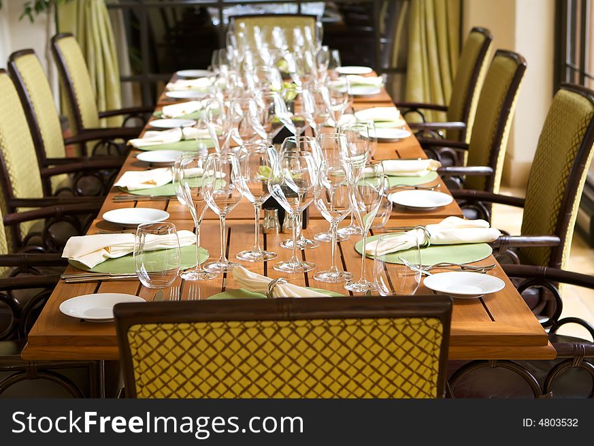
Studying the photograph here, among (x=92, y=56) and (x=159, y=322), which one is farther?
(x=92, y=56)

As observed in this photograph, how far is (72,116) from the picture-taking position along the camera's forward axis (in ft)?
12.8

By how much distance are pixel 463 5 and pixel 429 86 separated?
562 mm

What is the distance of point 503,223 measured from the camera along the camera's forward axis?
4477 millimetres

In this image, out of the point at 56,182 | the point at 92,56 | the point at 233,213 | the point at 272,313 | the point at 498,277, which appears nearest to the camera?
the point at 272,313

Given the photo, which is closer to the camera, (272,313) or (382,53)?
(272,313)

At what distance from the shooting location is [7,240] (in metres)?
2.78

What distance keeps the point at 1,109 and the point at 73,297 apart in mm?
1467

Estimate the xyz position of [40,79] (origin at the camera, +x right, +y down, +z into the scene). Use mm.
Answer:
(-1065, -596, 3509)

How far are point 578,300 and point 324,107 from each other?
1378 millimetres

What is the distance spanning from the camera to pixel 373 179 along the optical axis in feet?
5.63

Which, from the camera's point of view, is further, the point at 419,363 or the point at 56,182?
the point at 56,182

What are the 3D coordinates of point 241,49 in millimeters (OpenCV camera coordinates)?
(-269, -845, 4117)

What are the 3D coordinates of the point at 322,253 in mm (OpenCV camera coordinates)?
(58, 68, 1881)

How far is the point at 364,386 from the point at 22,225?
2.14m

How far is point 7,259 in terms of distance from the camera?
215cm

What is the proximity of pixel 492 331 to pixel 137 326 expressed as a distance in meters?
0.69

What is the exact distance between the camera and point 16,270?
7.24 feet

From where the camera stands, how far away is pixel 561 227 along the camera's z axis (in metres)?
2.33

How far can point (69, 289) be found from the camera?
1679 millimetres

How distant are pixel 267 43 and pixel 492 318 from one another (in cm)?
309

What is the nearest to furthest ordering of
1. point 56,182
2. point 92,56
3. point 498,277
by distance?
point 498,277 < point 56,182 < point 92,56

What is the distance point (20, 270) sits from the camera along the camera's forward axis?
2.18 m
